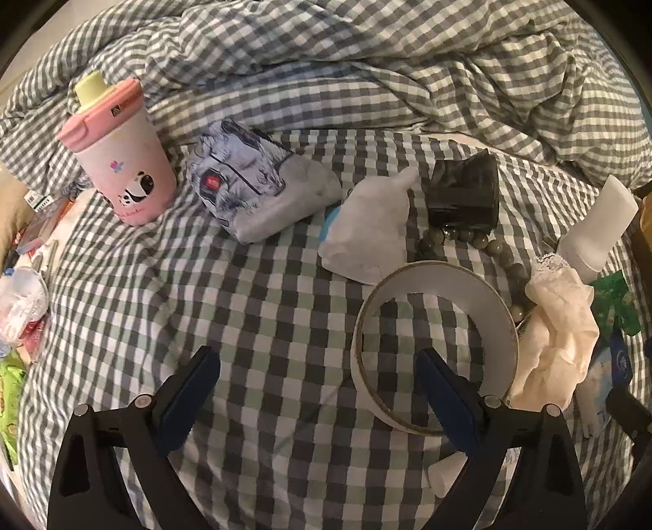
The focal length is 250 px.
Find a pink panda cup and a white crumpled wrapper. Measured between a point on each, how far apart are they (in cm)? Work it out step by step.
Pink panda cup: at (122, 151), depth ≈ 13.9 cm
White crumpled wrapper: at (370, 232), depth ≈ 11.7 cm
Difference across the image ≈ 20.2 cm
Depth difference = 13.9 - 11.7 = 2.2 cm
Distance = √(difference across the image² + depth difference²) = √(20.2² + 2.2²) = 20.3 cm
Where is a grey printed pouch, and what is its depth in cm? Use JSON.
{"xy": [260, 179], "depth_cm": 14.7}
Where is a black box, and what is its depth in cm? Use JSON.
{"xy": [464, 191], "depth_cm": 13.0}
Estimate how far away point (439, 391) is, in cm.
8.1
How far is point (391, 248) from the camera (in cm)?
12.2
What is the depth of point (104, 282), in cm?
16.0
